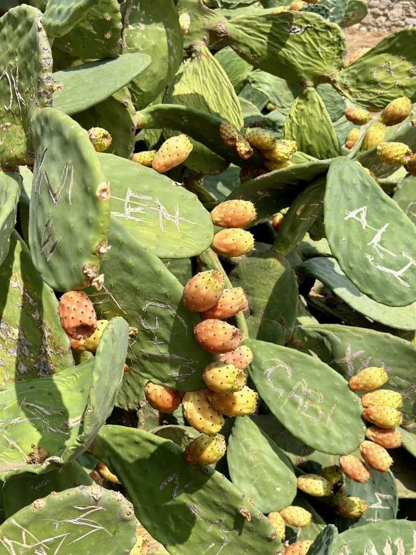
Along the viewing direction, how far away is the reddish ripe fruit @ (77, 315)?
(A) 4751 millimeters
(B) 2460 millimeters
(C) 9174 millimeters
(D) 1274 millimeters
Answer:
D
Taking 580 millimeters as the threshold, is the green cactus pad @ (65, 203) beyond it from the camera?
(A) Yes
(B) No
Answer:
A
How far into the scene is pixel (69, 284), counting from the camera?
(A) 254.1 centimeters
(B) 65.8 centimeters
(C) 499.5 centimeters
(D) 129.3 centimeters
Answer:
D
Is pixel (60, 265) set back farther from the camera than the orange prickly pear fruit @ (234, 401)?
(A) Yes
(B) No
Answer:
B
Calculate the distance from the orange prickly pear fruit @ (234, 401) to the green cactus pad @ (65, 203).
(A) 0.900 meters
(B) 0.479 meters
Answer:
B
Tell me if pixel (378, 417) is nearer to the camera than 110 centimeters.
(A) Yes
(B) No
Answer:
B
